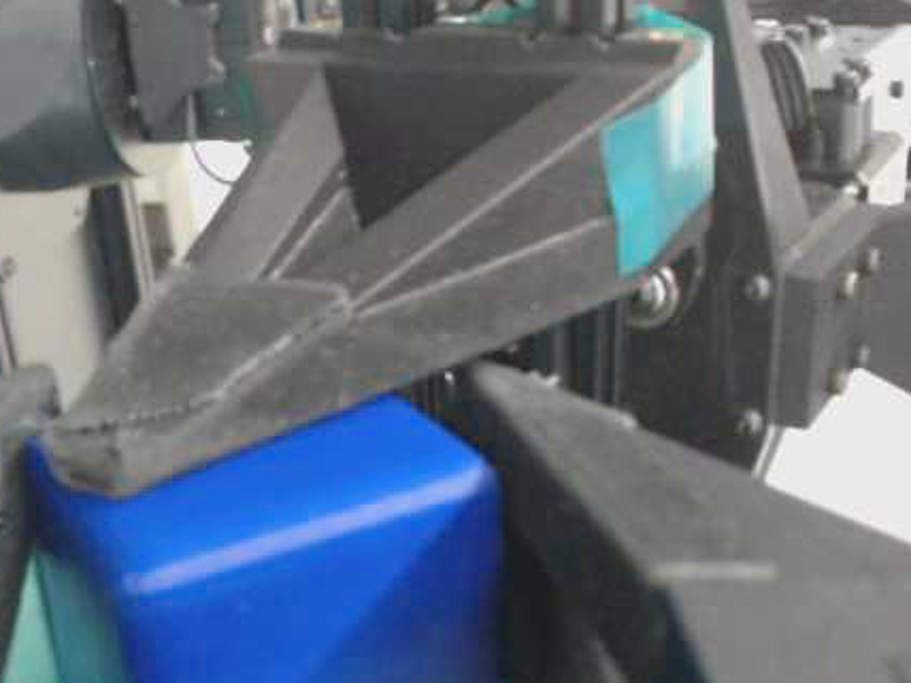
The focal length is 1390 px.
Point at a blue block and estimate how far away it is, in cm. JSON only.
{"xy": [277, 622], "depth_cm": 12.3}
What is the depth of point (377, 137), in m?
0.181
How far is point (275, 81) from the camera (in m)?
0.184
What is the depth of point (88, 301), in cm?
66.4
